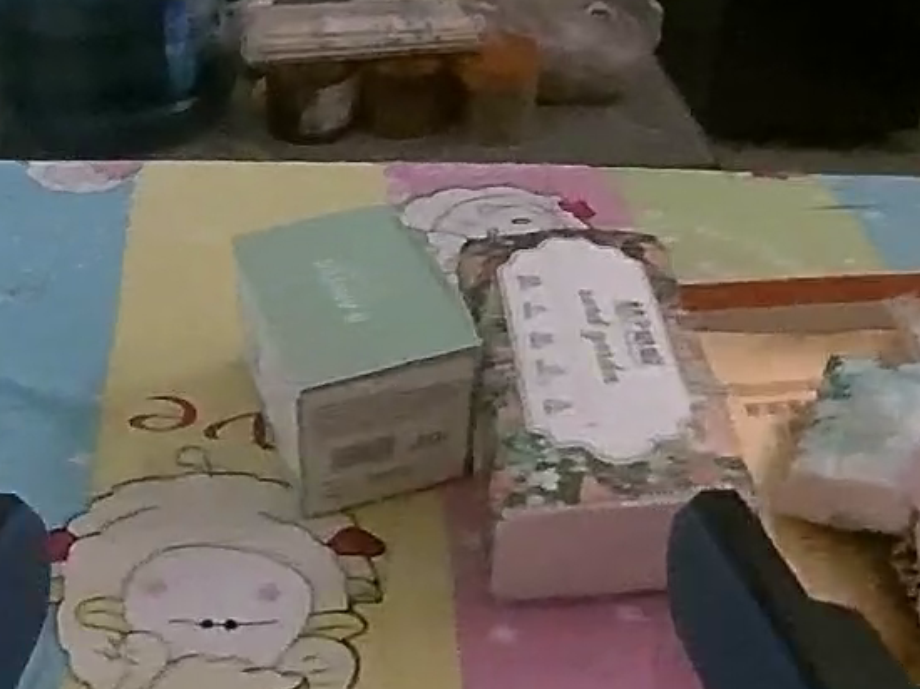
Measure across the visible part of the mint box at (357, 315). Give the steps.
Actual span ≈ 10.7 cm
Edge pixels: (338, 214), (391, 497)
Span in pixels = √((391 − 338)² + (497 − 214)²) = 288 px
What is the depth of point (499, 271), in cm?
38.7
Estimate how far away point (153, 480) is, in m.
0.370
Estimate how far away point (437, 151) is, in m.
1.084
